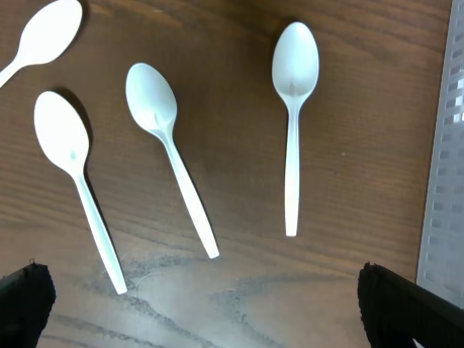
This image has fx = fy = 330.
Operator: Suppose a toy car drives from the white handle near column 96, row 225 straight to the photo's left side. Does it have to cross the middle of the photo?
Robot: no
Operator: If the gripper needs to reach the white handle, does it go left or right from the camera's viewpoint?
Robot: left
